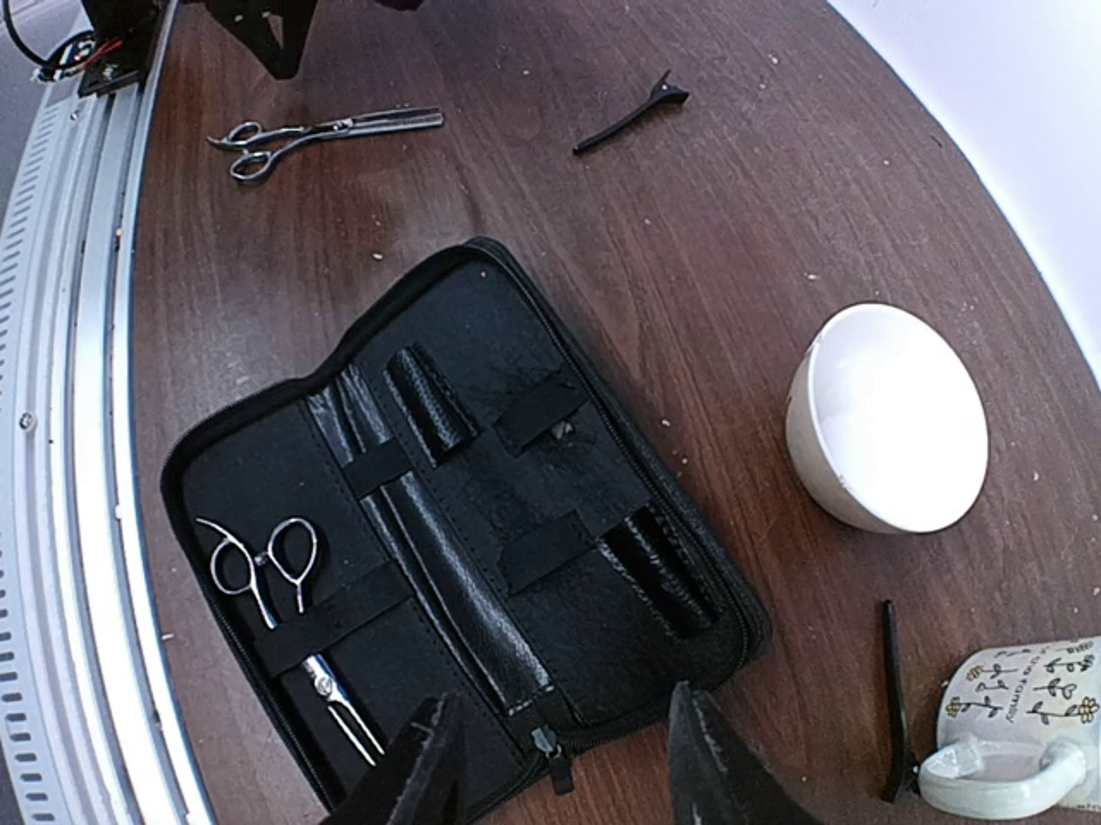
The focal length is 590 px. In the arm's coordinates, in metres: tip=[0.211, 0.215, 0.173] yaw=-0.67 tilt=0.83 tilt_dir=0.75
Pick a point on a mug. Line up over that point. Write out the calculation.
Mug: pixel (1019, 722)
Going straight down, the gripper lands at: (512, 677)
Offset right in the image: about 0.232 m
Offset up in the image: about -0.052 m
Image right, in the arm's axes = (cos(yaw), sin(yaw)) = (cos(-0.67), sin(-0.67)) = (0.784, -0.621)
Image up, in the arm's axes = (-sin(yaw), cos(yaw)) = (0.621, 0.784)
Move = offset right * image right + offset up * image up = 0.232 * (0.784, -0.621) + (-0.052) * (0.621, 0.784) = (0.150, -0.185) m
New position = tip + move = (0.211, 0.215) + (0.150, -0.185) = (0.361, 0.030) m
Length of the move = sqrt(0.150^2 + (-0.185)^2) = 0.238 m
Lined up before the move (within 0.02 m)? 0.238 >= 0.02, so no
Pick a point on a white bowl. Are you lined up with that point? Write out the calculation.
White bowl: pixel (888, 447)
Going straight down, the gripper lands at: (512, 677)
Offset right in the image: about 0.206 m
Offset up in the image: about 0.106 m
Image right, in the arm's axes = (cos(yaw), sin(yaw)) = (cos(-0.67), sin(-0.67)) = (0.784, -0.621)
Image up, in the arm's axes = (-sin(yaw), cos(yaw)) = (0.621, 0.784)
Move = offset right * image right + offset up * image up = 0.206 * (0.784, -0.621) + 0.106 * (0.621, 0.784) = (0.227, -0.045) m
New position = tip + move = (0.211, 0.215) + (0.227, -0.045) = (0.438, 0.170) m
Length of the move = sqrt(0.227^2 + (-0.045)^2) = 0.231 m
Lined up (within 0.02 m)? 0.231 >= 0.02, so no
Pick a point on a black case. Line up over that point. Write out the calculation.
Black case: pixel (518, 562)
Going straight down, the gripper lands at: (512, 677)
Offset right in the image: about 0.001 m
Offset up in the image: about 0.048 m
Image right, in the arm's axes = (cos(yaw), sin(yaw)) = (cos(-0.67), sin(-0.67)) = (0.784, -0.621)
Image up, in the arm's axes = (-sin(yaw), cos(yaw)) = (0.621, 0.784)
Move = offset right * image right + offset up * image up = 0.001 * (0.784, -0.621) + 0.048 * (0.621, 0.784) = (0.031, 0.037) m
New position = tip + move = (0.211, 0.215) + (0.031, 0.037) = (0.242, 0.252) m
Length of the move = sqrt(0.031^2 + 0.037^2) = 0.048 m
Lined up before the move (within 0.02 m)? 0.048 >= 0.02, so no
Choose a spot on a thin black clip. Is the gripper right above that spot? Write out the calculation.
Thin black clip: pixel (663, 93)
Going straight down, the gripper lands at: (512, 677)
Offset right in the image: about 0.101 m
Offset up in the image: about 0.375 m
Image right, in the arm's axes = (cos(yaw), sin(yaw)) = (cos(-0.67), sin(-0.67)) = (0.784, -0.621)
Image up, in the arm's axes = (-sin(yaw), cos(yaw)) = (0.621, 0.784)
Move = offset right * image right + offset up * image up = 0.101 * (0.784, -0.621) + 0.375 * (0.621, 0.784) = (0.312, 0.231) m
New position = tip + move = (0.211, 0.215) + (0.312, 0.231) = (0.523, 0.446) m
Length of the move = sqrt(0.312^2 + 0.231^2) = 0.388 m
Lined up (within 0.02 m)? 0.388 >= 0.02, so no
